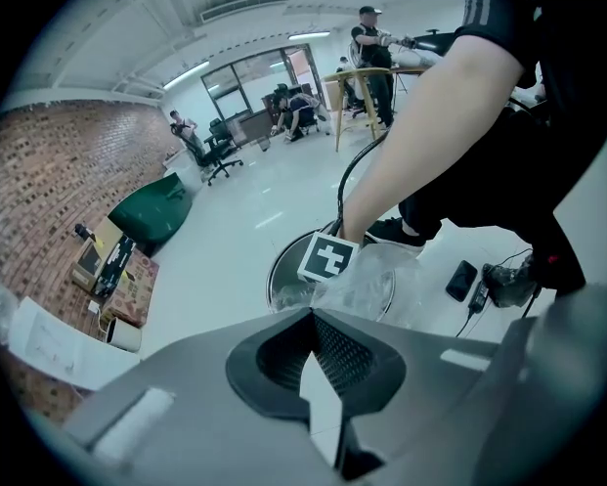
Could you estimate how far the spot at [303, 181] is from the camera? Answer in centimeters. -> Around 115.7cm
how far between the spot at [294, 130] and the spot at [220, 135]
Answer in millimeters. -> Around 2574mm
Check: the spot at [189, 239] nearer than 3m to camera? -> Yes
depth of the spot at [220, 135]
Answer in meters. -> Around 3.212m
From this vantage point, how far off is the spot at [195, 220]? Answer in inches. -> Around 55.9in
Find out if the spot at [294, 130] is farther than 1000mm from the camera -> Yes
